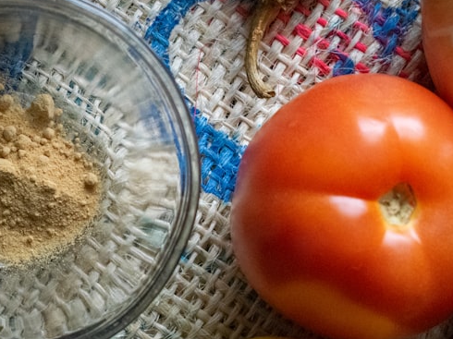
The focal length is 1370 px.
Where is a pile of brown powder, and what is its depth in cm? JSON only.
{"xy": [12, 171], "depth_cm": 37.2}
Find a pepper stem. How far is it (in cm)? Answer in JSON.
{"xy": [254, 42], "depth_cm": 39.6}
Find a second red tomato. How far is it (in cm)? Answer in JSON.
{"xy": [364, 209], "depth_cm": 35.8}
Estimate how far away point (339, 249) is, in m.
0.358
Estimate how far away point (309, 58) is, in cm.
40.4
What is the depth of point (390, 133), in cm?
35.9
